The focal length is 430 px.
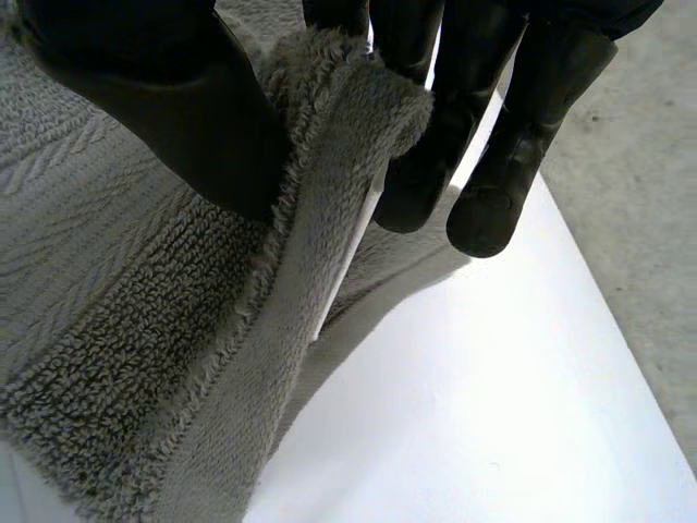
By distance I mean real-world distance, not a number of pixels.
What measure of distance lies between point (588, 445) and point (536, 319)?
0.335 feet

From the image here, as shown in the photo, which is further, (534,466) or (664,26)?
(664,26)

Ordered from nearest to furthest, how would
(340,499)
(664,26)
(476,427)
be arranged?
(340,499)
(476,427)
(664,26)

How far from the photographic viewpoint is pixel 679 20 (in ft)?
1.372

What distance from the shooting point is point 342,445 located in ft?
0.620

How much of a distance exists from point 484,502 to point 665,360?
0.375 m

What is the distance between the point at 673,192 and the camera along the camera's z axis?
0.444 metres

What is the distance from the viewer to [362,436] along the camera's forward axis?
0.646 ft

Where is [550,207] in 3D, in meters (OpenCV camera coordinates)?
(0.242, -0.059, 0.502)

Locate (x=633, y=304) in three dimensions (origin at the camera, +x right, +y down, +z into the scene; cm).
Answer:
(32.9, 5.3, 48.5)

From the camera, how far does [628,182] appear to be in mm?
468

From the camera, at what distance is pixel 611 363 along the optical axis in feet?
1.434

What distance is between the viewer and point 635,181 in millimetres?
464

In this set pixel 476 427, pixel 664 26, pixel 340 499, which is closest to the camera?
pixel 340 499

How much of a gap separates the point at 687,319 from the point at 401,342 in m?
0.398

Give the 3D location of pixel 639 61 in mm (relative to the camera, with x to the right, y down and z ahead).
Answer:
(309, -205, 444)

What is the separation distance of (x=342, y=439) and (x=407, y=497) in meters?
0.045

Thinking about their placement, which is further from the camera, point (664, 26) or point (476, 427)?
point (664, 26)

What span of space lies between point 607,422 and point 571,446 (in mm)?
86

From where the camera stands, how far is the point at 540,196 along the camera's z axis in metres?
0.498

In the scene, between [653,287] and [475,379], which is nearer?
[475,379]

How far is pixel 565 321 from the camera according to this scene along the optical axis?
39.7cm

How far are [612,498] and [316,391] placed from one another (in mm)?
281
